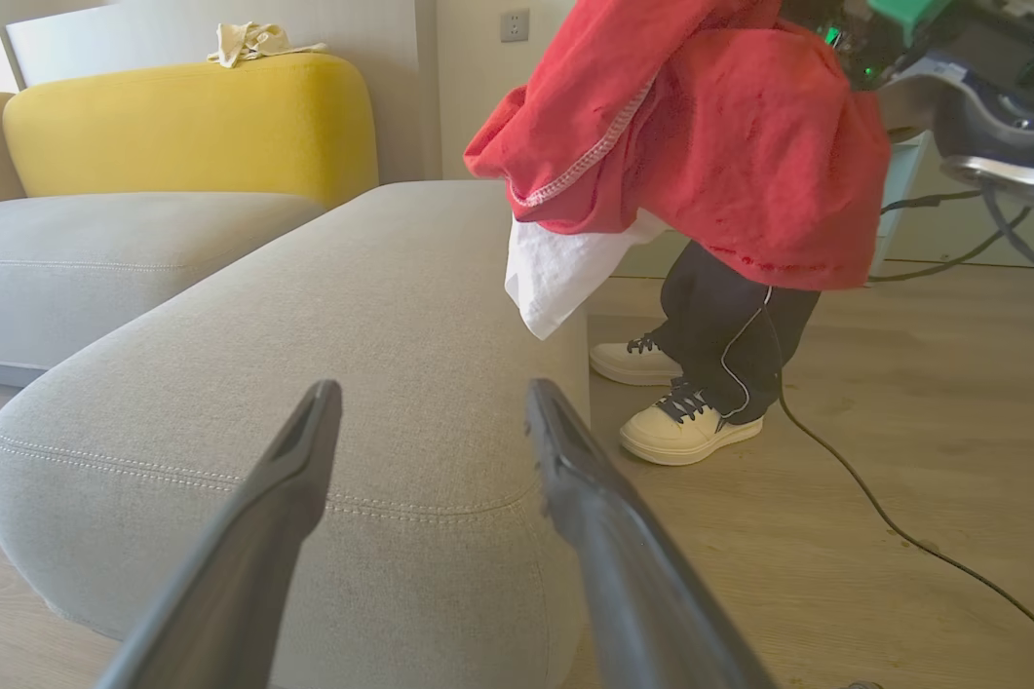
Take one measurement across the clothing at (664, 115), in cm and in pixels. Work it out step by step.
True span ≈ 13.2 cm
Edges: (529, 82), (886, 171)
Span in pixels = sqrt((886 - 529)^2 + (171 - 82)^2) = 368 px
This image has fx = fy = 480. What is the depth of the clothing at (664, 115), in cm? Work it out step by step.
Distance from the camera = focal length * true span / span in pixels = 480 * 13.2 / 368 = 17.2 cm
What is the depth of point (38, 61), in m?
1.521
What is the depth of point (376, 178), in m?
1.408
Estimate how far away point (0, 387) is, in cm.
108.7
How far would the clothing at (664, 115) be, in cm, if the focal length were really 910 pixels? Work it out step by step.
Distance from the camera = focal length * true span / span in pixels = 910 * 13.2 / 368 = 32.6 cm
